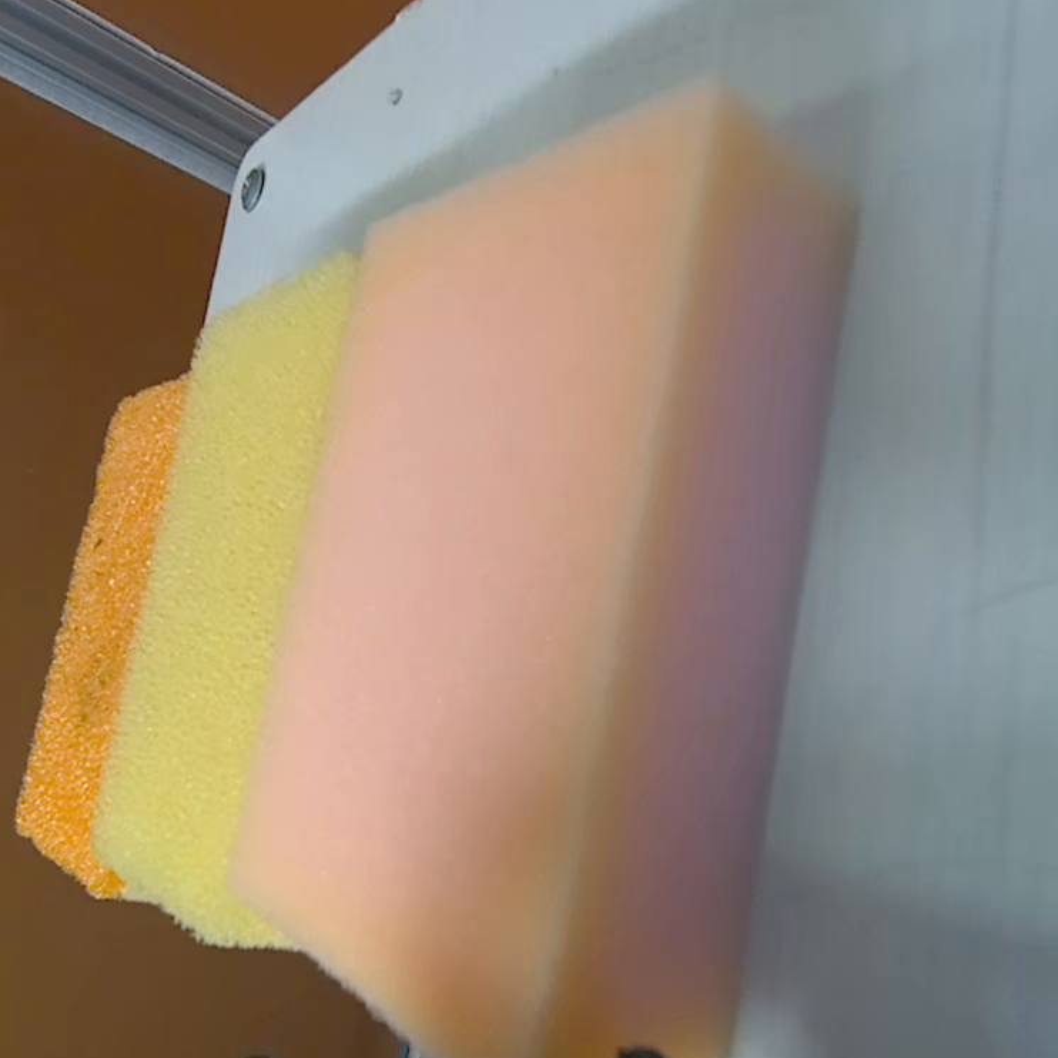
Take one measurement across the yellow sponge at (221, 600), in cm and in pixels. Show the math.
Real size ≈ 11.4 cm
Endpoints: (188, 928), (252, 300)
Size in pixels = √((252 − 188)² + (928 − 300)²) = 631 px
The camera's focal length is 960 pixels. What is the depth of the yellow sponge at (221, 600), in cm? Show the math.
Distance from the camera = focal length × real size ÷ size in pixels = 960 × 11.4 ÷ 631 = 17.3 cm
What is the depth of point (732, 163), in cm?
10.4
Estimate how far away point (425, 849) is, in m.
0.11
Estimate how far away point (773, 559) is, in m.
0.11
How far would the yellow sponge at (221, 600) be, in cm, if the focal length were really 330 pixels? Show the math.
Distance from the camera = focal length × real size ÷ size in pixels = 330 × 11.4 ÷ 631 = 6.0 cm
